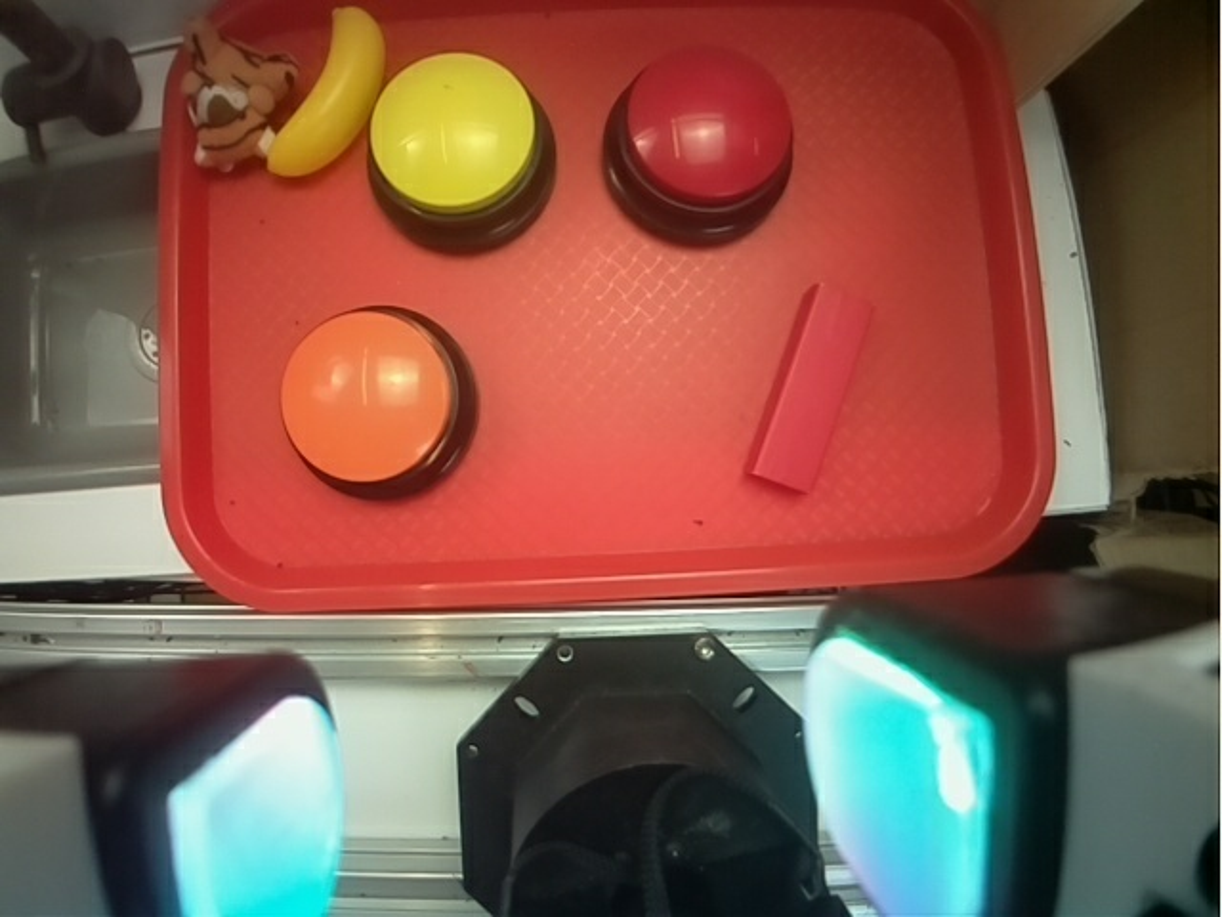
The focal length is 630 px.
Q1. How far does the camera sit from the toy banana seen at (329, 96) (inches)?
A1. 11.2in

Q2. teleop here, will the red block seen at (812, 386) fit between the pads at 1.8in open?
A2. yep

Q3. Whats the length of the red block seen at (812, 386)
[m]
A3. 0.092m

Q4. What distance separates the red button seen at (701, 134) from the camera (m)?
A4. 0.264m

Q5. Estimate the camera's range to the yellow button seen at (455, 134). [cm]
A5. 26.9cm

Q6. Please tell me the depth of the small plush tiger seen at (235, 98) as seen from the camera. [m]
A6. 0.278m

